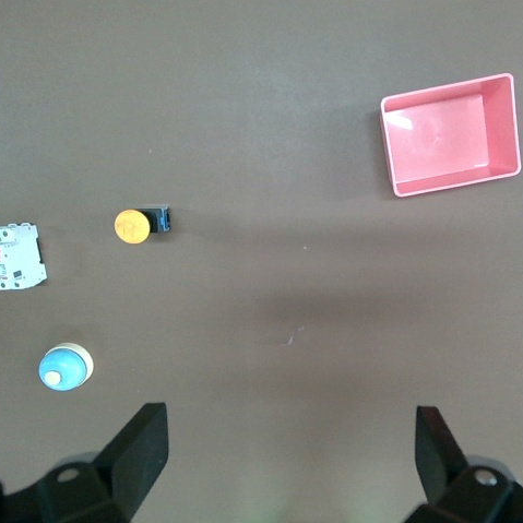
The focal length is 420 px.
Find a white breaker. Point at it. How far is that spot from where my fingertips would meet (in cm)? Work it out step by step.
Where the fingertips would meet: pixel (295, 416), depth ≈ 16.4 cm
White breaker: pixel (10, 257), depth ≈ 50.3 cm
Ahead = object depth − fingertip depth = 50.3 − 16.4 = 33.9 cm
Right of the fingertips ≈ -36.6 cm
Down from the fingertips ≈ -6.6 cm
Total distance = √(ahead² + right² + down²) = √(33.9² + (-36.6)² + (-6.6)²) = 50.3 cm
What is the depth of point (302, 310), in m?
0.581
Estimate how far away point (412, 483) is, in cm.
64.5
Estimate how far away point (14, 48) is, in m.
0.502
